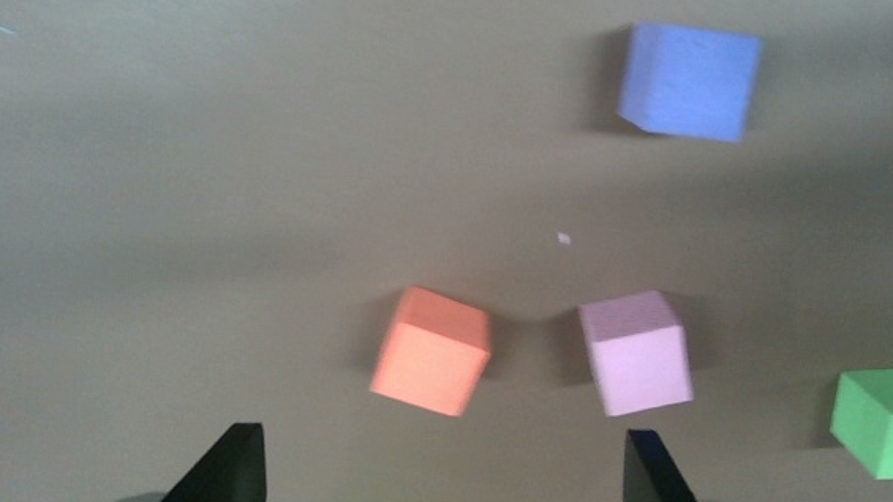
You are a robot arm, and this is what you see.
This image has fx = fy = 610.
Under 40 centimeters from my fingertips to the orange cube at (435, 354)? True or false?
True.

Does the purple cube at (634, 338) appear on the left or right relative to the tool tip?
Right.

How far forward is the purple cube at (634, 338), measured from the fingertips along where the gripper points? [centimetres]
About 25.3 centimeters.

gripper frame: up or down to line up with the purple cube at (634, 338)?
Down.

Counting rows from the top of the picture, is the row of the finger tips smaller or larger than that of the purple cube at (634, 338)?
Larger.

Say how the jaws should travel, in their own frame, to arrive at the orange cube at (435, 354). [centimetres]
Left by 2.3 centimeters, down by 4.6 centimeters, forward by 24.9 centimeters.

